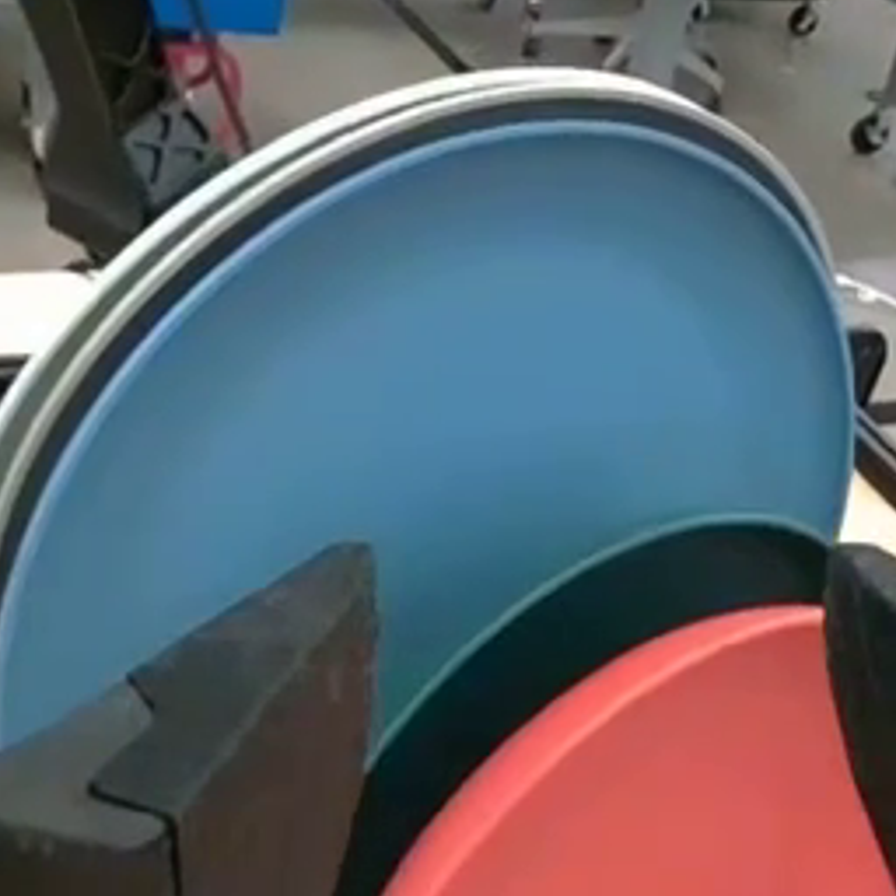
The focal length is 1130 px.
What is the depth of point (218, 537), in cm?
25.9
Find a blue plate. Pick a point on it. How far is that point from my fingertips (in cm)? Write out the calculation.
Where the fingertips would meet: at (605, 573), depth ≈ 10.9 cm
Blue plate: at (484, 372), depth ≈ 28.6 cm
Ahead = object depth - fingertip depth = 28.6 - 10.9 = 17.7 cm
Right of the fingertips ≈ -1.3 cm
Down from the fingertips ≈ -2.0 cm
Straight-line distance = sqrt(ahead^2 + right^2 + down^2) = sqrt(17.7^2 + (-1.3)^2 + (-2.0)^2) = 17.9 cm
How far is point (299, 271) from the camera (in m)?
0.248
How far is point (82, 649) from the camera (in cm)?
24.7
